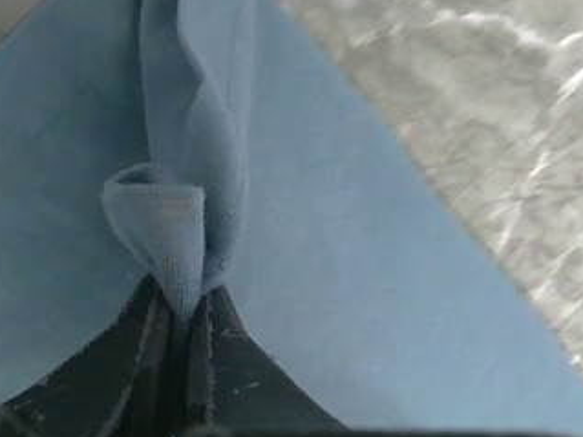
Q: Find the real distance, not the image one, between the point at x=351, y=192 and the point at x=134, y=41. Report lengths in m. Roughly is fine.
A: 0.09
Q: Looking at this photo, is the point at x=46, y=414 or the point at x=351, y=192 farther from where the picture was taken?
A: point at x=351, y=192
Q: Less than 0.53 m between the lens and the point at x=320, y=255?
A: yes
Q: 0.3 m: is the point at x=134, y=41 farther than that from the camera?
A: no
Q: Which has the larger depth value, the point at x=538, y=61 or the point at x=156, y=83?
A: point at x=538, y=61
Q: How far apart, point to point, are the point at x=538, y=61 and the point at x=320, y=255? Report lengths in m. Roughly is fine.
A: 0.10
